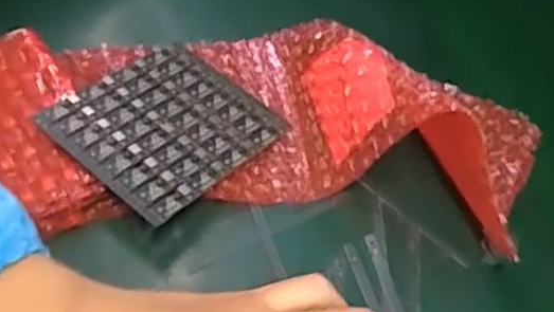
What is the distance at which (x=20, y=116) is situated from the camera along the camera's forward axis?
1.260 ft

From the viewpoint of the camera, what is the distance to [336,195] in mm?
385

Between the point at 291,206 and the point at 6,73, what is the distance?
17.8cm

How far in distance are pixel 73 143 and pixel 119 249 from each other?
0.196 feet

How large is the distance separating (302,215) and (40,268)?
149 millimetres

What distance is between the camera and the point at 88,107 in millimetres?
389

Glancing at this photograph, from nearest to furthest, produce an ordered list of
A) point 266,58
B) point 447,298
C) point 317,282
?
point 317,282, point 447,298, point 266,58

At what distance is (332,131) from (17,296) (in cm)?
19.2

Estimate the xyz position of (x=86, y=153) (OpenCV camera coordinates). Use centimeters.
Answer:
(-9.8, -0.1, 36.7)

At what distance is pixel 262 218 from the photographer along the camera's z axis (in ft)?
1.24

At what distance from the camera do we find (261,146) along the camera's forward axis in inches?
15.68

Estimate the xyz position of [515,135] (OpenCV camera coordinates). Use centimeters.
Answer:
(13.3, -1.1, 41.1)

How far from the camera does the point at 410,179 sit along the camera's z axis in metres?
0.38

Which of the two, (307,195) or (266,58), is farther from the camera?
(266,58)

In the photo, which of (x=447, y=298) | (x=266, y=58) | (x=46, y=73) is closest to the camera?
(x=447, y=298)

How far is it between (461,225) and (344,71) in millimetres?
102

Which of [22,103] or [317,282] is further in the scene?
[22,103]

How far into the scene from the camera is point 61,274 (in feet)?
0.90

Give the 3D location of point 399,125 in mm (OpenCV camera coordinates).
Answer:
(59, -15, 351)

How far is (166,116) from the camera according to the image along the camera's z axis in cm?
39.8

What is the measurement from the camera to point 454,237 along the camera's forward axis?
373 millimetres

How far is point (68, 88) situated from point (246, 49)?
0.11 meters
